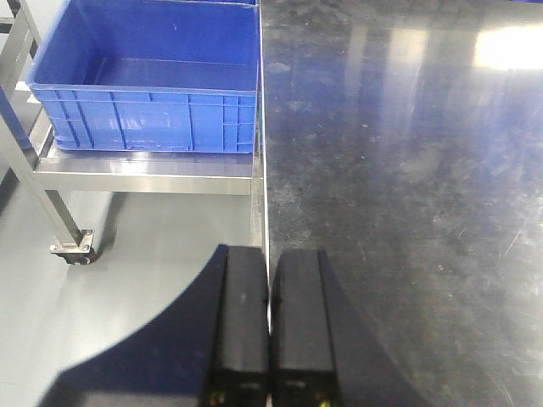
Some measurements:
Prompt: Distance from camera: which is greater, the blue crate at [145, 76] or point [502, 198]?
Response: the blue crate at [145, 76]

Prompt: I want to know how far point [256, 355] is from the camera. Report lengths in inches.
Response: 3 inches

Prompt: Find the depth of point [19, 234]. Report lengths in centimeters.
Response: 124 centimeters

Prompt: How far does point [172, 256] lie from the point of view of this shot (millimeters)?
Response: 1205 millimeters

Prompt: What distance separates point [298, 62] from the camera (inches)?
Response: 15 inches

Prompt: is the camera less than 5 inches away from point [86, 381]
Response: yes

